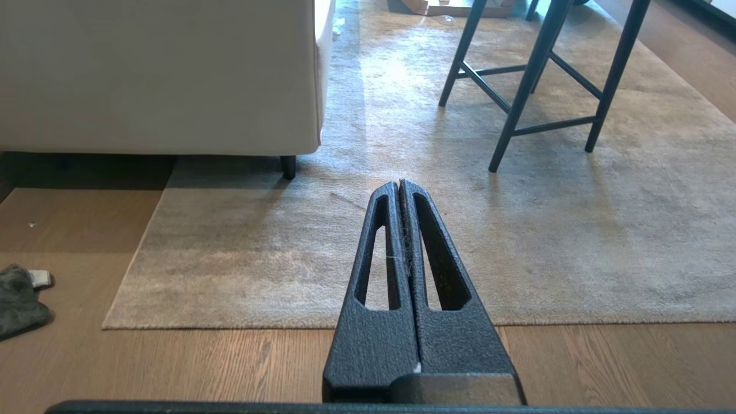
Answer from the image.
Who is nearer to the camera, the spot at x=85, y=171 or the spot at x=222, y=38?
The spot at x=222, y=38.
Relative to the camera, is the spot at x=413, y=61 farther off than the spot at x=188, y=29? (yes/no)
Yes.
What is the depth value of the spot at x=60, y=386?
0.700 meters.
